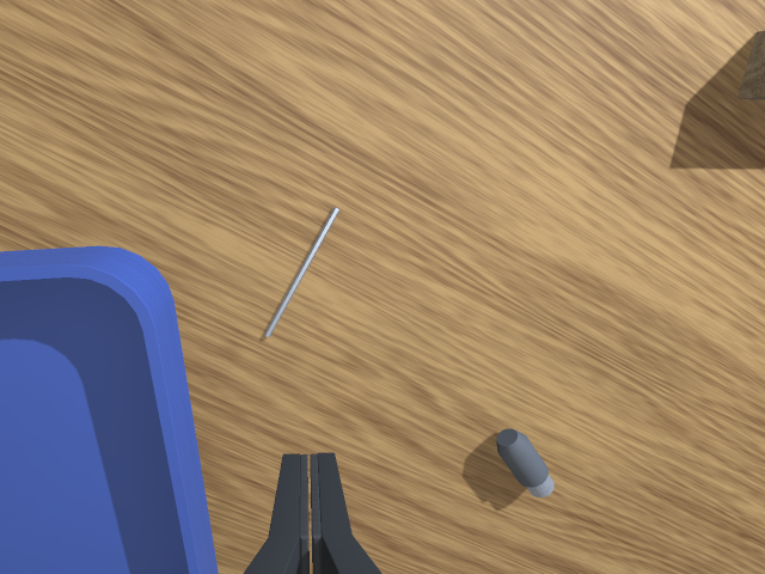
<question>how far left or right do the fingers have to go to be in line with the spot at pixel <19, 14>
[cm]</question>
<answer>Approximately 11.3 cm left.</answer>
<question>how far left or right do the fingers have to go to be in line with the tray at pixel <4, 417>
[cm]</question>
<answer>Approximately 15.7 cm left.</answer>
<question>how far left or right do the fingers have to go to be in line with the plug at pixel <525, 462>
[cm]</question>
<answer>Approximately 11.7 cm right.</answer>
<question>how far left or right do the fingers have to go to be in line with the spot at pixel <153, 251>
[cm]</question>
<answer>Approximately 7.2 cm left.</answer>
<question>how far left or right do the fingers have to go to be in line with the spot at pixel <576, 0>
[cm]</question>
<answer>Approximately 11.4 cm right.</answer>
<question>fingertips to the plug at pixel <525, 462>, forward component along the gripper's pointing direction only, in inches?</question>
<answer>Looks like 3.7 in.</answer>
